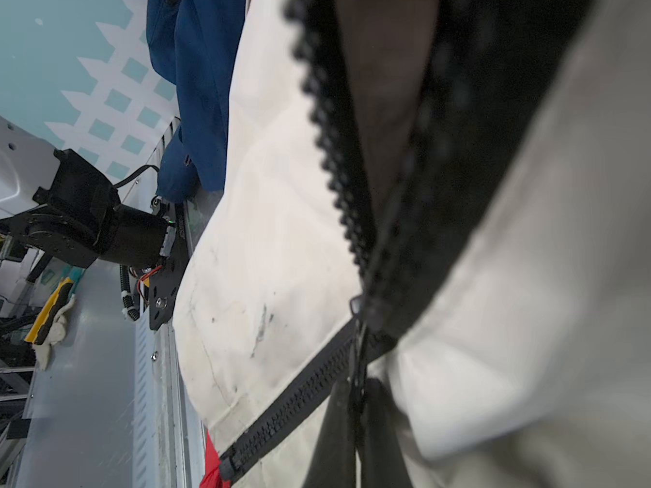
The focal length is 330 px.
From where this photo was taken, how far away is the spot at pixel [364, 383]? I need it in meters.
About 0.084m.

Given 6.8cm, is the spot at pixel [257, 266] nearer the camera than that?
No.

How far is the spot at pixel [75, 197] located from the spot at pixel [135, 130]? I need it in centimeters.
About 37.2cm.

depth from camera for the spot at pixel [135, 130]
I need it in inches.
About 24.6in.

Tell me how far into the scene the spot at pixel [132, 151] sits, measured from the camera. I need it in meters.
About 0.646m.

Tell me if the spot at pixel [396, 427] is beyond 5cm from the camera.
Yes.

